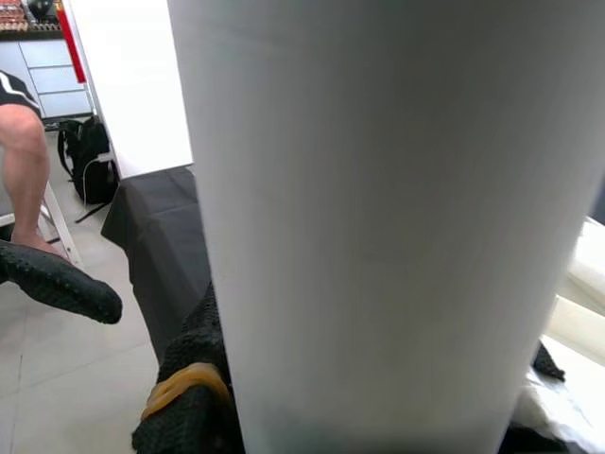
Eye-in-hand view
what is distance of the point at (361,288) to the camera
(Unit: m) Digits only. 0.049
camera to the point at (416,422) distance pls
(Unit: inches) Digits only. 2.4
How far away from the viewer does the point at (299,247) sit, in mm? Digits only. 49
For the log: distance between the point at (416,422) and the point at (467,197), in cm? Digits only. 3.8
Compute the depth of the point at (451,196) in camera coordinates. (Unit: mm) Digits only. 43
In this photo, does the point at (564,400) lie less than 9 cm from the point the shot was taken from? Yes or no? Yes.
